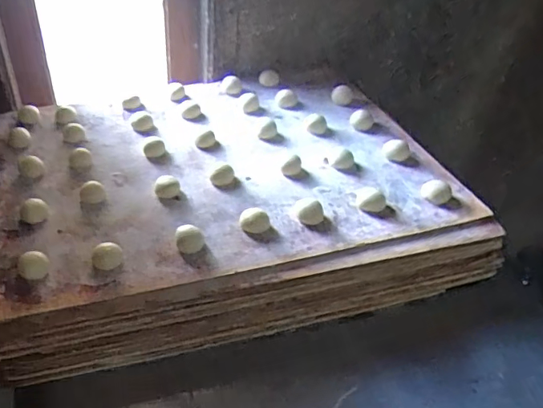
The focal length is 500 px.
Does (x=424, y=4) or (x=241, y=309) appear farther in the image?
(x=424, y=4)

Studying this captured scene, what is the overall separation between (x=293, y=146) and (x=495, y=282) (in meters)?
1.100

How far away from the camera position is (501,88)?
4.071 ft

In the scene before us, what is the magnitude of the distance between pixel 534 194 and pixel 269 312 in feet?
3.664

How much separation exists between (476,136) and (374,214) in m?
0.789

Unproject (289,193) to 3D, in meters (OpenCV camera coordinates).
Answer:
(0.021, -0.014, 0.658)

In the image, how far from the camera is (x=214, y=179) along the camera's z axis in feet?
2.149

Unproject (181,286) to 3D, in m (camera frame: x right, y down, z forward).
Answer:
(-0.097, 0.088, 0.524)

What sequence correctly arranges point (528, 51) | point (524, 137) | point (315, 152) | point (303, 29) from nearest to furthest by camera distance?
1. point (315, 152)
2. point (303, 29)
3. point (528, 51)
4. point (524, 137)

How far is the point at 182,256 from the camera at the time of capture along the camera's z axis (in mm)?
549

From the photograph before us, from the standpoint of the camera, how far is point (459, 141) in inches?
51.54

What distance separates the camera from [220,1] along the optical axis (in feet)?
2.670

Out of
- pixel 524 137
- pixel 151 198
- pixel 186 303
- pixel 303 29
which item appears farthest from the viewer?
pixel 524 137

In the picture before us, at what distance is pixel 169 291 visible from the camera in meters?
0.516

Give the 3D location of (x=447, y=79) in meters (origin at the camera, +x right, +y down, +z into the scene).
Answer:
(0.371, -0.270, 1.165)

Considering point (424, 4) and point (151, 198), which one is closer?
point (151, 198)

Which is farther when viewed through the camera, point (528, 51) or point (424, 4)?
point (528, 51)

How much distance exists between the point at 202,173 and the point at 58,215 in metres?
0.199

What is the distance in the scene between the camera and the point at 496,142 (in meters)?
1.344

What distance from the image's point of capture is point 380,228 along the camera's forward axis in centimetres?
62.8

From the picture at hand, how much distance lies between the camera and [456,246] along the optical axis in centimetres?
63.0

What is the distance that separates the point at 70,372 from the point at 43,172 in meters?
0.280

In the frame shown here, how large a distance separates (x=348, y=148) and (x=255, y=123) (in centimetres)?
14.4
